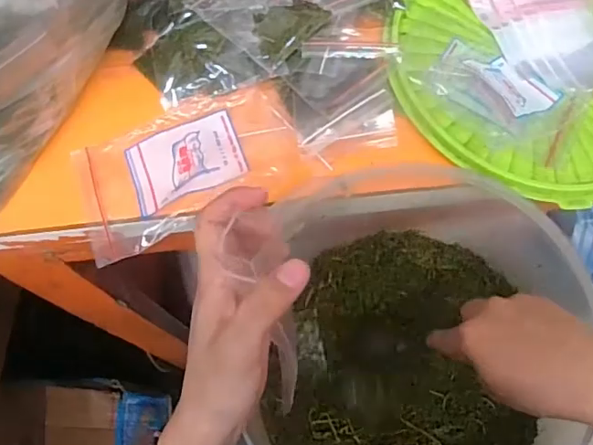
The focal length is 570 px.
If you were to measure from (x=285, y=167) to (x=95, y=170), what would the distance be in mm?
144

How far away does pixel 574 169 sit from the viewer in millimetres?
386

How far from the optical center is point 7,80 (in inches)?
12.95

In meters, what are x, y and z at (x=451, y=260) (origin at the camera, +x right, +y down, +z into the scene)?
(0.123, 0.030, 0.438)

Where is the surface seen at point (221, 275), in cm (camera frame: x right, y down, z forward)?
(-3.6, 2.5, 27.0)

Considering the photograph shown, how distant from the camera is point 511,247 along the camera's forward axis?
39.8cm

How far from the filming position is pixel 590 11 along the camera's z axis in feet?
1.43

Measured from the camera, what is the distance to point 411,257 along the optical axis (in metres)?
0.44

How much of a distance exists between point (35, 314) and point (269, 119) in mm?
756

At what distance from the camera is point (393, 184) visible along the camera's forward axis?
1.275 feet

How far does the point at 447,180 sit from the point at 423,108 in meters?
0.06

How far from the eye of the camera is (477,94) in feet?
1.35

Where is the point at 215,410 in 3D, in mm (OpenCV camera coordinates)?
(-37, 88, 254)

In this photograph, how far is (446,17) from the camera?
1.451 ft

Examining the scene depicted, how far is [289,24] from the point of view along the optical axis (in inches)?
15.95
